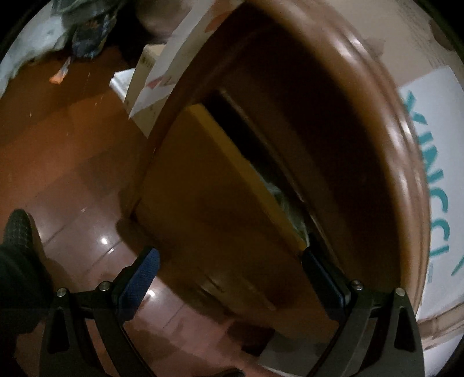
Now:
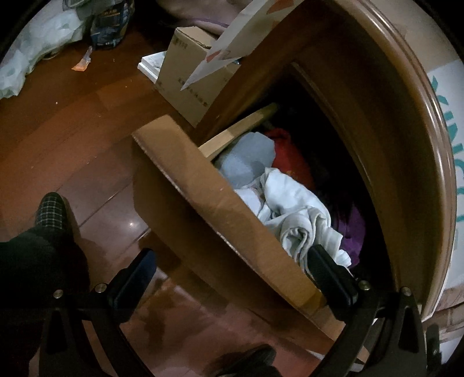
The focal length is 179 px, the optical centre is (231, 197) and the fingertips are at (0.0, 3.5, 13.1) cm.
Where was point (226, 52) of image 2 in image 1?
[167, 78]
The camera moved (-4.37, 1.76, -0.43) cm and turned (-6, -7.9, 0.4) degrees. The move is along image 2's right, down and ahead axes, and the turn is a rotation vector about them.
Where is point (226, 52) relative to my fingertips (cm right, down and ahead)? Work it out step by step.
Match in image 1: (167, 78)
Lens distortion: too large to triangulate
Depth ~ 15.9 cm
Right of the camera ~ -0.6 cm
Down from the camera ~ -16.9 cm
From the fingertips = (right, down, depth) - fingertips = (-0.6, -16.9, 15.9) - (0.0, 3.5, 13.1) = (-0.6, -20.4, 2.8) cm
Would closing now pinch that exact spot? no
